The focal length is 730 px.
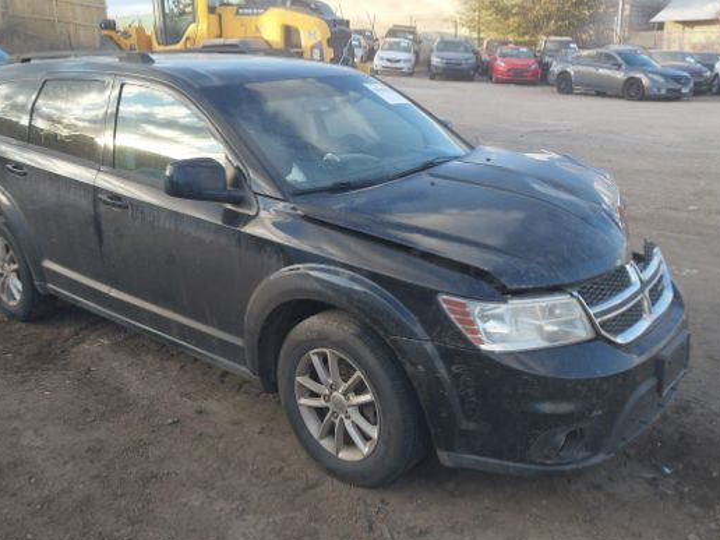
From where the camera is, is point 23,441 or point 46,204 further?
point 46,204

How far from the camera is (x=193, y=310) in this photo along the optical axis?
3.68 meters

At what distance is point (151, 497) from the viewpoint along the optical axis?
3.15m

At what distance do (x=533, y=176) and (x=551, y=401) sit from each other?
136 cm

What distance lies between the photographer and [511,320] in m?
2.76

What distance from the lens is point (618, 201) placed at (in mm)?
3847

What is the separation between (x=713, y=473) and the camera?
3280 millimetres

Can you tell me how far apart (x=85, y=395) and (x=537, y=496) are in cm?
245

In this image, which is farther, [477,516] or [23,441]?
[23,441]

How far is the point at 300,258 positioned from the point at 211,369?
58.2 inches

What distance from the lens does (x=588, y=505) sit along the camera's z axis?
309cm

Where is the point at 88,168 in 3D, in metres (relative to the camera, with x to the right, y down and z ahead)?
(-1.52, -0.57, 4.06)

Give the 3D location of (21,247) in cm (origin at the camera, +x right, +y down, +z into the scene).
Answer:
(-215, -14, 461)

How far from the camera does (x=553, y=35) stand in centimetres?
3744

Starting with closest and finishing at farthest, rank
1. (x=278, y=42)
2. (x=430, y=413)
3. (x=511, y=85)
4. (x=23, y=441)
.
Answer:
(x=430, y=413) < (x=23, y=441) < (x=278, y=42) < (x=511, y=85)

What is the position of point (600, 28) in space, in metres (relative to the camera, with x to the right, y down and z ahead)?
(12.46, -12.50, 37.76)

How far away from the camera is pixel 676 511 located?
304 cm

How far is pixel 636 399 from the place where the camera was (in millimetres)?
2904

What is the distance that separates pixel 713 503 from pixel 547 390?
1011 millimetres

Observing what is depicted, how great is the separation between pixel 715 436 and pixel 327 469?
1.89 m

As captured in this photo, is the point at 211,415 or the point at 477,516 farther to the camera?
the point at 211,415

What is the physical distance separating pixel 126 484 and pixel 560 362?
6.39 ft

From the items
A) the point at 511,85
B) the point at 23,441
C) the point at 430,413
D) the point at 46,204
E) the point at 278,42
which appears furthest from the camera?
the point at 511,85
